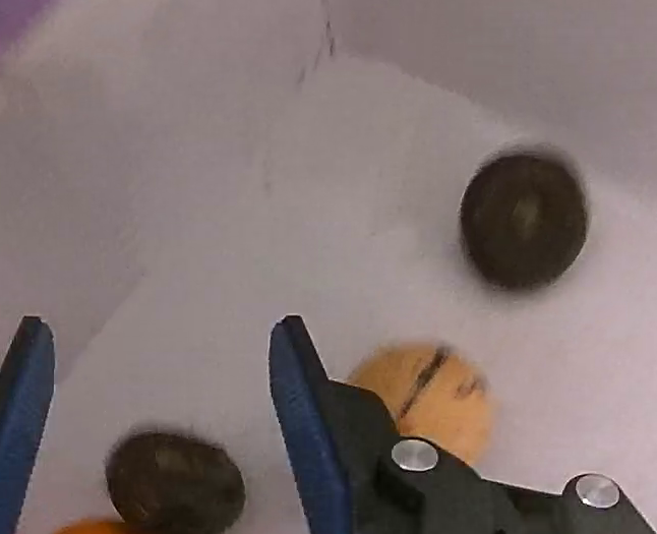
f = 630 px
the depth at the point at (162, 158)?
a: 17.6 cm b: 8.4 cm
a: 17.6 cm
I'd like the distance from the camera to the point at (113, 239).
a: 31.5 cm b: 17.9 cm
b: 17.9 cm
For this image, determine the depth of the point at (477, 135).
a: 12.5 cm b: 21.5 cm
b: 21.5 cm
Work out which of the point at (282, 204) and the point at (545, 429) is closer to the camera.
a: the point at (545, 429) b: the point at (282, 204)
a: the point at (545, 429)
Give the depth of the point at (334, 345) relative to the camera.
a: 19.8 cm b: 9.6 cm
a: 19.8 cm
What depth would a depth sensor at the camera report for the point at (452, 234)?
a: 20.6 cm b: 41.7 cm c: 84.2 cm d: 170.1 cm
a: 20.6 cm
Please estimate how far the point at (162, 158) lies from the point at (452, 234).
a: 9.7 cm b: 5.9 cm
a: 9.7 cm
